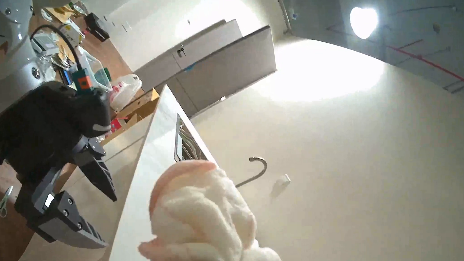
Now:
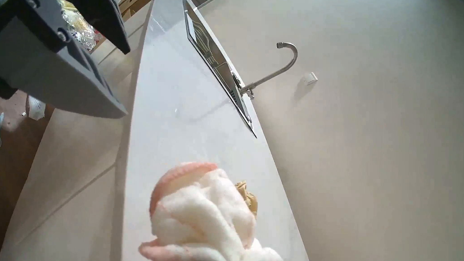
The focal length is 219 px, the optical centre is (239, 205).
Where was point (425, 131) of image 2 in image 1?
[387, 221]
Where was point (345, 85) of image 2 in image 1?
[313, 185]
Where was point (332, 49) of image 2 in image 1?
[303, 154]
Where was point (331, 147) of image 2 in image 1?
[303, 239]
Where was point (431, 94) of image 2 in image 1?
[391, 187]
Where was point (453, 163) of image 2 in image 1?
[416, 248]
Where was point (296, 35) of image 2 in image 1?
[273, 143]
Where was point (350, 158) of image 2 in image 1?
[319, 250]
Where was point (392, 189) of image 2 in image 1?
out of view
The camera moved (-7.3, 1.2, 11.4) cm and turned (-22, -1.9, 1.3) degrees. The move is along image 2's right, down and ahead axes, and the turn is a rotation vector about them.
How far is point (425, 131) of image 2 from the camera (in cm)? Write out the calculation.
Match in image 1: (387, 221)
Lens distortion: too large to triangulate
Estimated depth: about 93.6 cm
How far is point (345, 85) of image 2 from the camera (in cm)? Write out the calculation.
Match in image 1: (313, 185)
Lens distortion: too large to triangulate
Estimated depth: about 119.5 cm
